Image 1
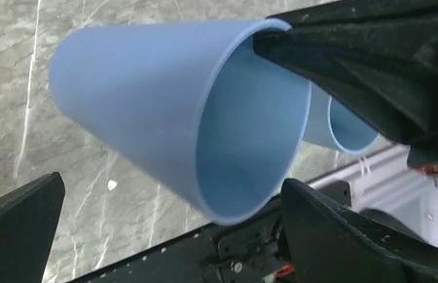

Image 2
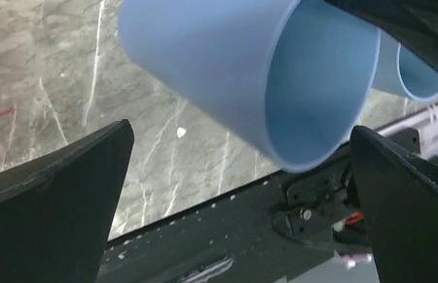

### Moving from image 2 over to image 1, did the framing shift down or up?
up

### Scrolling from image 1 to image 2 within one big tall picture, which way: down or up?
down

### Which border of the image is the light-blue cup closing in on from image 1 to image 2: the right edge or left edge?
right edge

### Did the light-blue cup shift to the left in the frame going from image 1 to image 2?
no

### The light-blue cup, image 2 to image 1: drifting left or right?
left

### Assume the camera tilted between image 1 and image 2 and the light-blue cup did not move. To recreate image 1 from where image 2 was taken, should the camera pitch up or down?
up

